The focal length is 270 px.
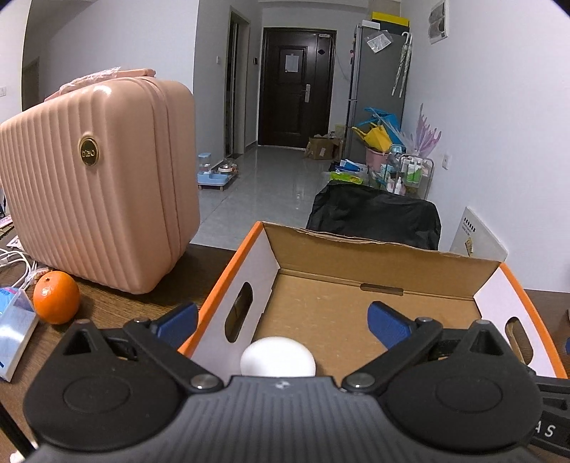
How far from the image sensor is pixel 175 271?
32.6cm

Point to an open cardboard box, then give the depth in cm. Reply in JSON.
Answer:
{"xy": [356, 260], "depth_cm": 30.7}

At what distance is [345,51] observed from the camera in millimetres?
3357

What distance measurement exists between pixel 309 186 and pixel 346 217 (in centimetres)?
184.6

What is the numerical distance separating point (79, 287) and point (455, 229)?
1.484m

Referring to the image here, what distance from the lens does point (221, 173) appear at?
2.678 metres

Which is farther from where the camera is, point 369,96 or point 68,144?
point 369,96

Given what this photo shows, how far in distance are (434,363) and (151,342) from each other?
8.8 cm

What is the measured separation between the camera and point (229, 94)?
3026 millimetres

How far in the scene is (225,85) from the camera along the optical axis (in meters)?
2.732

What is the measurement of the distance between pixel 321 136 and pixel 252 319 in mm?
3994

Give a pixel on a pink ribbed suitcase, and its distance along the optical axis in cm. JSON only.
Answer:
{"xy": [100, 185], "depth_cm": 19.3}

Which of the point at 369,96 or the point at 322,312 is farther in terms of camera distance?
the point at 369,96

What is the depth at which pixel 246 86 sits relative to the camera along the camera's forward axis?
3266mm

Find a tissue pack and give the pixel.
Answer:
(14, 331)

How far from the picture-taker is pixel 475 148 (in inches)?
39.63

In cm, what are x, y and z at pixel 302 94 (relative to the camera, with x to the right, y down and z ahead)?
(30.0, -233.8, 386.7)

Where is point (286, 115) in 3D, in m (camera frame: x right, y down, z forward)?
(0.054, -2.042, 4.089)

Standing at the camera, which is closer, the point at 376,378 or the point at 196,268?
the point at 376,378

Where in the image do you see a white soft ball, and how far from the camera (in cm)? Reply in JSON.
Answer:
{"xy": [278, 358], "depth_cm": 19.2}

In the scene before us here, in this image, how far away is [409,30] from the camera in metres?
1.818
